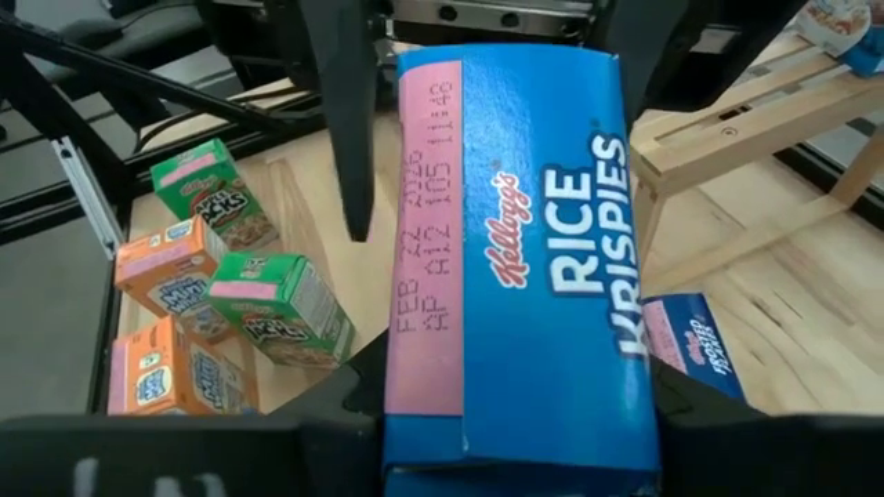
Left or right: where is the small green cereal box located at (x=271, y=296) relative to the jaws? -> left
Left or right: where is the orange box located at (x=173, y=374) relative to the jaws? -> left
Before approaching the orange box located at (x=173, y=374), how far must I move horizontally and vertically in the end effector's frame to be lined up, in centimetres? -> left 18.8 centimetres; down 11.9 centimetres
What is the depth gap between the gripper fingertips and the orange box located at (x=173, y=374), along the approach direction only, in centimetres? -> about 14.3 centimetres
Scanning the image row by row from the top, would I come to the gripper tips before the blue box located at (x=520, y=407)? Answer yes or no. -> yes
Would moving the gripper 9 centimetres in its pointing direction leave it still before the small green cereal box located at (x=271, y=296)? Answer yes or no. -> yes
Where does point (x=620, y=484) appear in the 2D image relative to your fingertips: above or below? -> below
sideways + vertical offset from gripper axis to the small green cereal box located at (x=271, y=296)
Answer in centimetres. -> left 13.5 centimetres; down 8.4 centimetres
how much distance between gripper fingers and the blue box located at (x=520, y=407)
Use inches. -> about 1.8 inches
